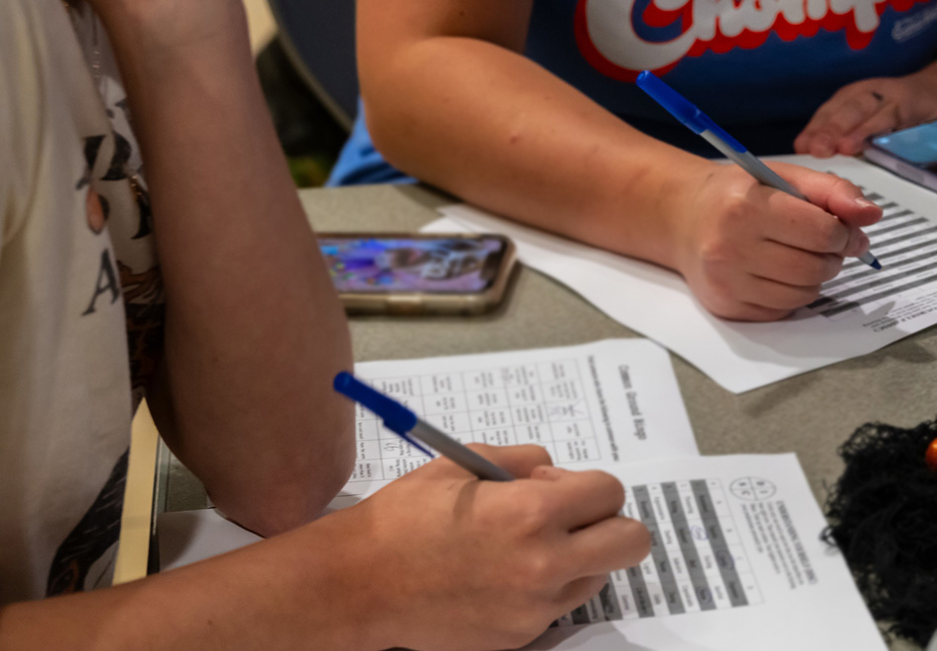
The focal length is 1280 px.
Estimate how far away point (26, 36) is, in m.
0.471
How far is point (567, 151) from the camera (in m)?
0.722
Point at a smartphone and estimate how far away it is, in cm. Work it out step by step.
Pixel: (417, 272)
Opposite edges: (328, 268), (510, 274)
Span in the image = sqrt((510 - 328)^2 + (274 - 268)^2) = 182 px
Physical span ≈ 10.0 cm
Distance from the camera = focal length * physical span / span in the image = 1280 * 10.0 / 182 = 70.3 cm
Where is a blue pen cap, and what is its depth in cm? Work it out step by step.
Pixel: (683, 108)
Opposite edges: (638, 76), (744, 152)
Span in the image = sqrt((744 - 638)^2 + (152 - 76)^2) = 130 px
Physical span ≈ 6.2 cm
Distance from the camera = focal length * physical span / span in the image = 1280 * 6.2 / 130 = 61.0 cm
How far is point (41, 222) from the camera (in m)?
0.473
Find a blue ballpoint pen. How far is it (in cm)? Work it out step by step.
Pixel: (722, 139)
Opposite edges: (639, 74), (880, 265)
Span in the image = sqrt((880 - 639)^2 + (265 - 74)^2) = 308 px
Physical span ≈ 15.0 cm
Distance from the camera = focal length * physical span / span in the image = 1280 * 15.0 / 308 = 62.3 cm
